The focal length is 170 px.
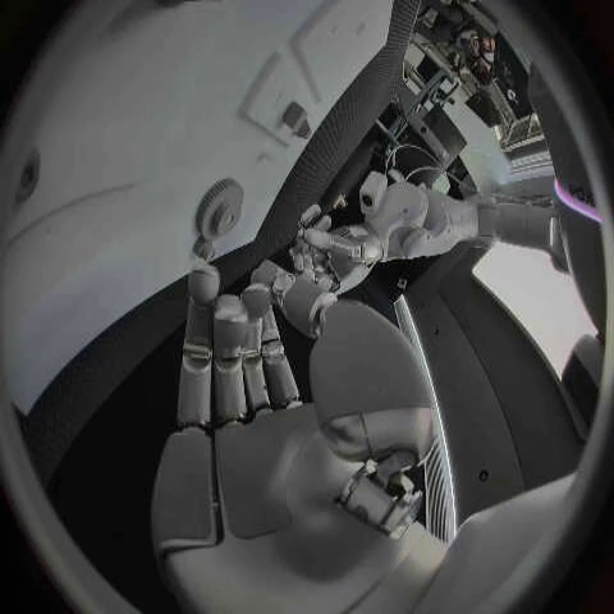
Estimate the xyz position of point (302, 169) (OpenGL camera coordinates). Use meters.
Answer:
(0.001, 0.225, -0.311)

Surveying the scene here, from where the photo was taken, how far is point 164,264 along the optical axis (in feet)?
0.462

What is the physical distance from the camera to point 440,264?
2059mm

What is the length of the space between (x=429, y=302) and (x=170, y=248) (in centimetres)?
274.8

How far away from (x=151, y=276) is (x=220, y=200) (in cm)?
9.3

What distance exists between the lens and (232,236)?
245 millimetres

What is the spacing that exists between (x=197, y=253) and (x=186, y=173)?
0.087m

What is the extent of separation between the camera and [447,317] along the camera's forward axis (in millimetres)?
1690

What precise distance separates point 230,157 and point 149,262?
0.362 feet

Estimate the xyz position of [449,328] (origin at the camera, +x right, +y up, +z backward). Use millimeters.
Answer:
(1771, -203, -1614)

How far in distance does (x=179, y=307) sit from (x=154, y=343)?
0.205ft

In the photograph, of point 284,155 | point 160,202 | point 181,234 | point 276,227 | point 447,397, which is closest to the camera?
point 160,202

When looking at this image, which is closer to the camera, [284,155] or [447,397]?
[284,155]

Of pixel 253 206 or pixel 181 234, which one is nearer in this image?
pixel 181 234

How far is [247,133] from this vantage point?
12.8 centimetres

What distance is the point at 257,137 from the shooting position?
14.3 centimetres

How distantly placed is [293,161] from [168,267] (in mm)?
231

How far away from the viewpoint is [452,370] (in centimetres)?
141.6

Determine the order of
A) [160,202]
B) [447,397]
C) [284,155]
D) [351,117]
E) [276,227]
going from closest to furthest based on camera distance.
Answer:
[160,202] → [284,155] → [351,117] → [276,227] → [447,397]

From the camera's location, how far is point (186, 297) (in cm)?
23.3

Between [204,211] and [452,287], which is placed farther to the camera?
[452,287]

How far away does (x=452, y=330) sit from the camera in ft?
5.131

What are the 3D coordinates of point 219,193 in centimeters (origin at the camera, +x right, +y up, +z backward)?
(-7.9, 8.7, -14.1)
